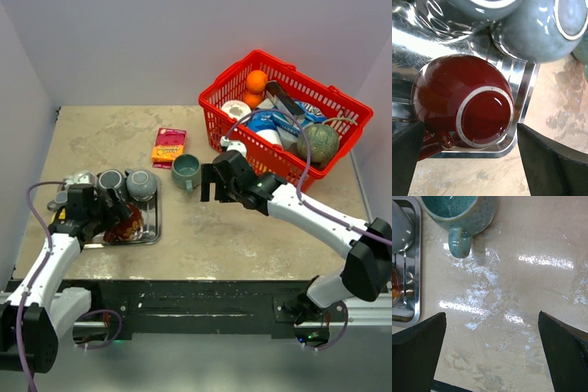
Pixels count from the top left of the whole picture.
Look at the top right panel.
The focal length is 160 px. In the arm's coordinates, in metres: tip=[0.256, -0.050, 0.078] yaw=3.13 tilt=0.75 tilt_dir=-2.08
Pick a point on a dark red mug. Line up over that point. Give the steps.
Dark red mug: pixel (464, 102)
Going straight down, the gripper lands at: (469, 125)
Gap right in the image ≈ -0.012 m
Gap up in the image ≈ 0.027 m
Image right, in the arm's axes = (cos(yaw), sin(yaw)) = (cos(3.13), sin(3.13)) = (-1.000, 0.012)
Image up, in the arm's axes = (-sin(yaw), cos(yaw)) = (-0.012, -1.000)
Move = gap right · image right + gap up · image up = -0.012 · (-1.000, 0.012) + 0.027 · (-0.012, -1.000) = (0.012, -0.027) m
Target = tip + move = (0.256, -0.050) + (0.012, -0.027) = (0.268, -0.077) m
Distance to move = √(0.012² + (-0.027)²) = 0.030 m
Lined up to begin with (within 0.02 m)? 0.030 ≥ 0.02, so no
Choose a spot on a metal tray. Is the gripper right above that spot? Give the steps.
Metal tray: pixel (525, 98)
Going straight down, the gripper lands at: (469, 125)
Gap right in the image ≈ 0.118 m
Gap up in the image ≈ 0.006 m
Image right, in the arm's axes = (cos(yaw), sin(yaw)) = (cos(3.13), sin(3.13)) = (-1.000, 0.012)
Image up, in the arm's axes = (-sin(yaw), cos(yaw)) = (-0.012, -1.000)
Move = gap right · image right + gap up · image up = 0.118 · (-1.000, 0.012) + 0.006 · (-0.012, -1.000) = (-0.118, -0.005) m
Target = tip + move = (0.256, -0.050) + (-0.118, -0.005) = (0.138, -0.055) m
Distance to move = √((-0.118)² + (-0.005)²) = 0.118 m
Lined up (within 0.02 m)? 0.118 ≥ 0.02, so no
